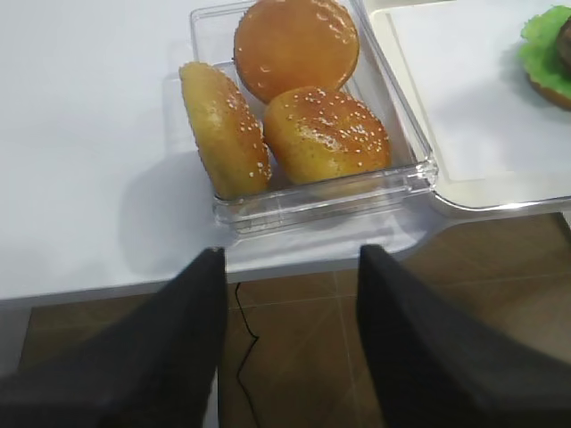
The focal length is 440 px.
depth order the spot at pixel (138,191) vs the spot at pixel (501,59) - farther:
spot at pixel (501,59)
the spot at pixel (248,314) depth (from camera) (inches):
41.8
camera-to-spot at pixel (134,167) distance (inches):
13.1
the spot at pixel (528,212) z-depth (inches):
11.3
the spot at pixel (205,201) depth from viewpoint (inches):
12.1
